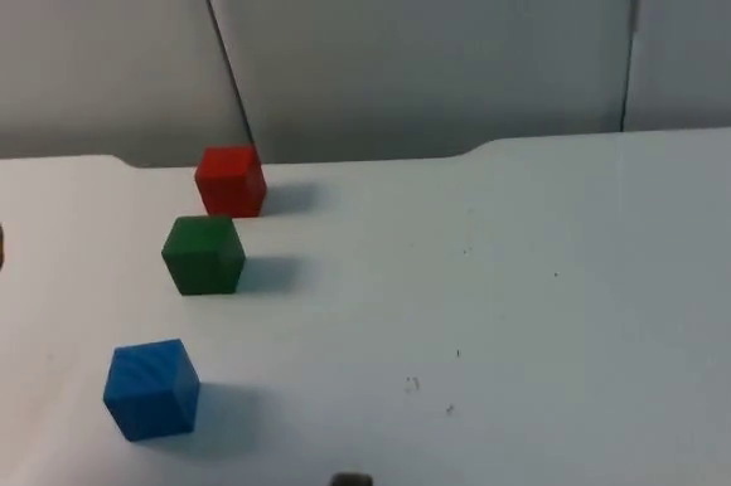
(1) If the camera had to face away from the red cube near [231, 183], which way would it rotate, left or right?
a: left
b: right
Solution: b
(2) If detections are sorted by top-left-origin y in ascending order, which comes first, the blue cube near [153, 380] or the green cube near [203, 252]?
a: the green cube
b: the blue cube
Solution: a
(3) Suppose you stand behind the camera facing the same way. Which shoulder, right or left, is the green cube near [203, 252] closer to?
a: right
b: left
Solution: b
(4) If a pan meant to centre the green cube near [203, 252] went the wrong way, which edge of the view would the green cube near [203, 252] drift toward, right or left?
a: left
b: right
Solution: a
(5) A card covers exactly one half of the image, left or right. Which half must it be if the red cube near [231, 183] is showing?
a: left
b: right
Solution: b
